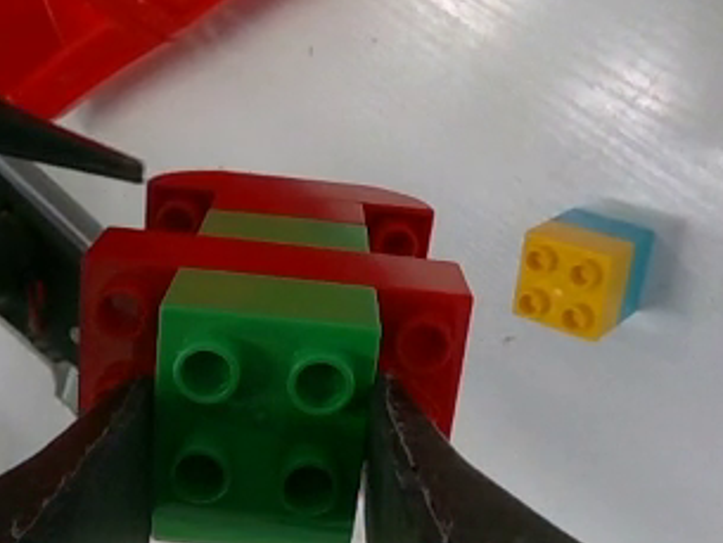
The distance between the lens and the spot at pixel <205, 91> is 17.7 inches.
The distance between the lens and the yellow-and-blue brick at <584, 278> is 12.4 inches.
The distance between the lens and the spot at pixel <672, 482> is 14.1 inches.
The distance between the lens and the green brick at <264, 409> is 5.4 inches.
